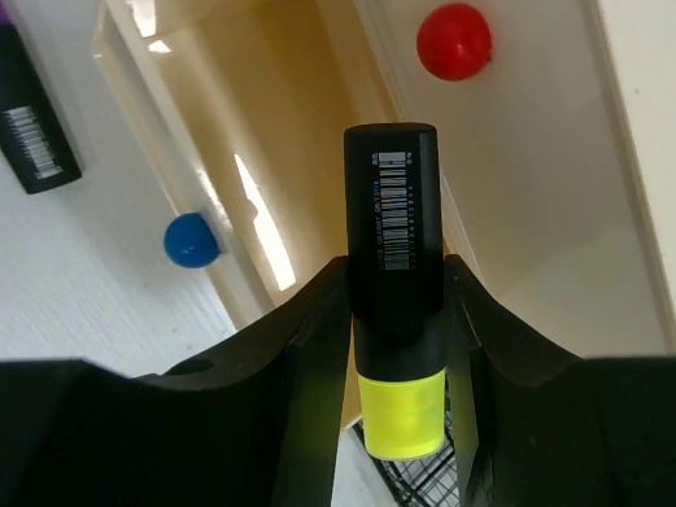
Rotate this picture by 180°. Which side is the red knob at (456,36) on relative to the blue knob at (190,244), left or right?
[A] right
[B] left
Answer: B
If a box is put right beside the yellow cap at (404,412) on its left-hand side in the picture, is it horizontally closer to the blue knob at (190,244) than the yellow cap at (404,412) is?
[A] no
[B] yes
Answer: B
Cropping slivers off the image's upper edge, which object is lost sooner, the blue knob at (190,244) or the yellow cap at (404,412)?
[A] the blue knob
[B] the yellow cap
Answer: A
